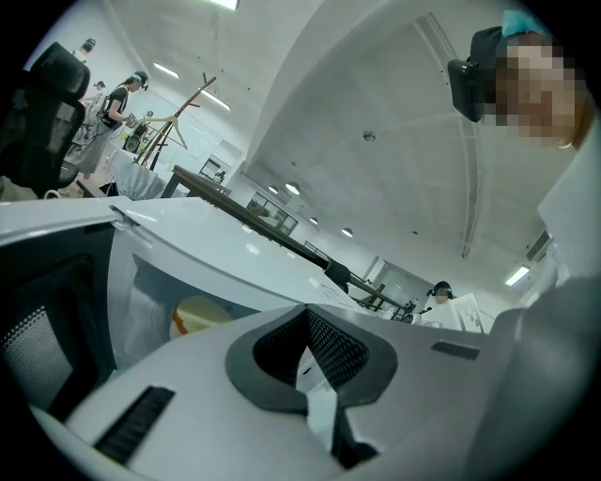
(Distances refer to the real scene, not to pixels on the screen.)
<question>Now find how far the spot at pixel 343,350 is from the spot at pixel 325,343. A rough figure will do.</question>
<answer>~17 millimeters</answer>
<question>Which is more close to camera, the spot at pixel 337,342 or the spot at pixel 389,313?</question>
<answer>The spot at pixel 337,342 sits closer.</answer>
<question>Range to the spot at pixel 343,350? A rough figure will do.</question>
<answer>Its depth is about 68 millimeters.</answer>
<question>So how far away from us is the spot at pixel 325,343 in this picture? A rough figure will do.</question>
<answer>The depth is 82 millimeters.</answer>
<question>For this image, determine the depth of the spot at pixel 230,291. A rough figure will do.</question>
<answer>It's 137 millimeters away.</answer>
